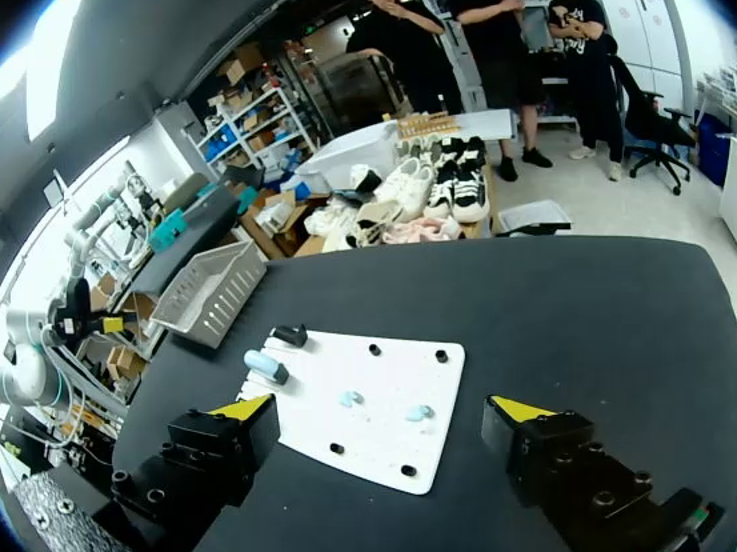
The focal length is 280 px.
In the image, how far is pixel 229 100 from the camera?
3.041 meters

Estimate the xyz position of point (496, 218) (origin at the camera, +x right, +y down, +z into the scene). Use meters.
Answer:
(0.607, -0.286, 1.229)

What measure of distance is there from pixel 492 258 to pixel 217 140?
4.894 m

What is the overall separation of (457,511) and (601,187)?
2076 mm

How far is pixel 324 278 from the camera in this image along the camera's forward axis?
1.597ft

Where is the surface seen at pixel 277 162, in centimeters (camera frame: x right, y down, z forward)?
(-121.8, -153.9, 342.4)

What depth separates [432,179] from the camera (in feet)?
3.204

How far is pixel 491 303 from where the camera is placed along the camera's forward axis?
30.6 cm

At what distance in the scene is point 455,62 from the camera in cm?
225.6

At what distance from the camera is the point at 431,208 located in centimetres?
86.6

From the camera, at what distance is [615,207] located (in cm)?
118.9

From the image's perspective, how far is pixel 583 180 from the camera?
4.824 ft

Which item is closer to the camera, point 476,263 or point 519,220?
point 476,263

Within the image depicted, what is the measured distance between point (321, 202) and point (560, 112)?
2548 mm

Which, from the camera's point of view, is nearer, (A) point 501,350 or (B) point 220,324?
(A) point 501,350

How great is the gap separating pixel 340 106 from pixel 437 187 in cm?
317.7

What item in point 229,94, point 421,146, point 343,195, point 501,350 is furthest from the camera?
point 229,94

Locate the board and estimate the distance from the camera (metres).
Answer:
(376,428), 0.250 metres
